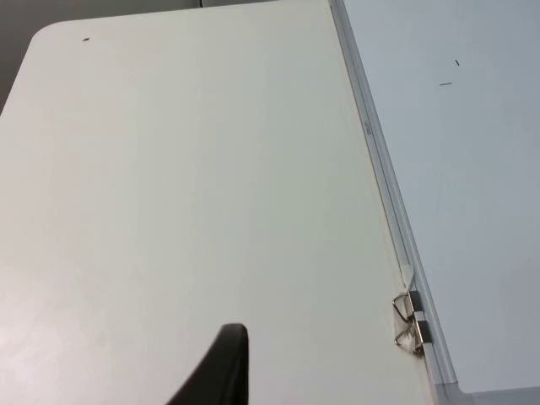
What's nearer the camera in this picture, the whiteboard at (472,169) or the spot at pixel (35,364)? The spot at pixel (35,364) is nearer.
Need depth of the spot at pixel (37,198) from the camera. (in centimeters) Its depth is about 54.4cm.
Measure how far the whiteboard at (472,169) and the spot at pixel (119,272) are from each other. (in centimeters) Estimated: 35.4cm.
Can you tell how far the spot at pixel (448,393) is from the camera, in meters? Looks like 0.382m.
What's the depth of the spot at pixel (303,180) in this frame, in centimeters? Somewhere near 53.2cm.
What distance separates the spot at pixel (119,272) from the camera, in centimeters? Looks like 47.8cm.
